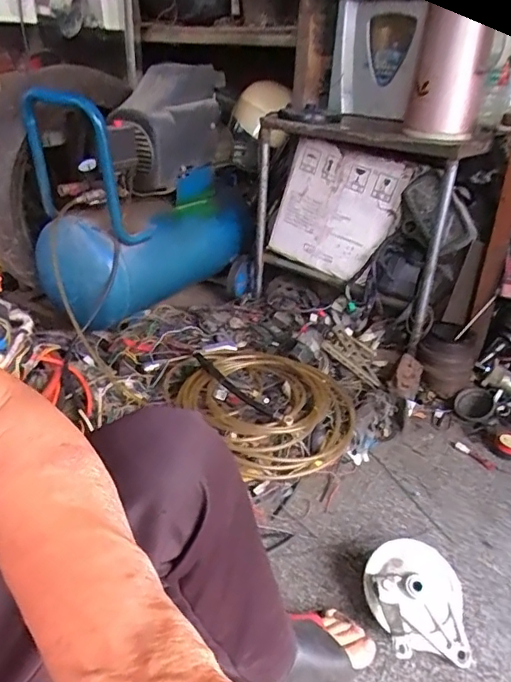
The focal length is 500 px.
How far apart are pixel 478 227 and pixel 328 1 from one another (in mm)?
730

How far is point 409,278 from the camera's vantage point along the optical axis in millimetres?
1193

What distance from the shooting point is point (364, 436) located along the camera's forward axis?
1021 millimetres

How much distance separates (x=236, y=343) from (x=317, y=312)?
0.227 meters

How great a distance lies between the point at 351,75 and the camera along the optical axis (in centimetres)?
139.4

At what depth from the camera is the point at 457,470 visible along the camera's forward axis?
0.958 meters

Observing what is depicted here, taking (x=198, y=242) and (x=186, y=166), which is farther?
(x=198, y=242)

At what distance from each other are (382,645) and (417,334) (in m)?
0.708

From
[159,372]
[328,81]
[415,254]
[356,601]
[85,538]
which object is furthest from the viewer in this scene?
[328,81]

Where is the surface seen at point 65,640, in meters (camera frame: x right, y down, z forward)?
(-0.075, 0.119, 0.199)

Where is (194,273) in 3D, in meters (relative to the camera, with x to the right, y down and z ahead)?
(-0.191, -0.210, 1.561)

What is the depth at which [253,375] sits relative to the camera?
3.685 ft

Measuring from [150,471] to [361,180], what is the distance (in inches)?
42.28

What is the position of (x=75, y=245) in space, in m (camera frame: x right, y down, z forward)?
(-0.408, -0.215, 1.133)

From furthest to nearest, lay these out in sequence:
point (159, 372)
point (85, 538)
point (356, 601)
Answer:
point (159, 372), point (356, 601), point (85, 538)

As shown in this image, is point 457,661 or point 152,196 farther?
point 152,196

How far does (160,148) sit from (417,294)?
2.314ft

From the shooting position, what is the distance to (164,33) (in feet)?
6.072

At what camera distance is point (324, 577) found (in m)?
0.752

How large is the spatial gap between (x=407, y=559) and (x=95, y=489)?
23.51 inches

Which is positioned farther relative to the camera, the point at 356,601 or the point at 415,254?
the point at 415,254

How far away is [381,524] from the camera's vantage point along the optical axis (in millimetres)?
845

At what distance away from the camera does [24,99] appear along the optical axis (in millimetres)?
1068
